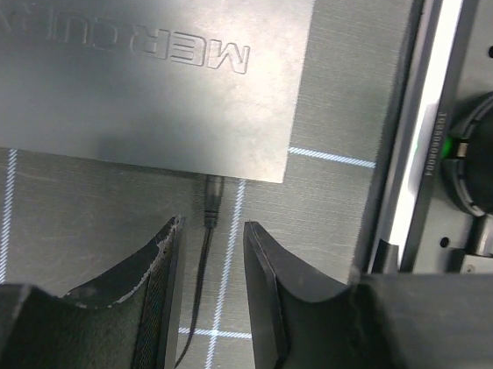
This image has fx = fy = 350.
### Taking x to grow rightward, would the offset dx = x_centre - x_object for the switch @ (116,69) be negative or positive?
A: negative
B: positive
B

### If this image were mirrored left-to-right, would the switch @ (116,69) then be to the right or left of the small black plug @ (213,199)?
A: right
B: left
A

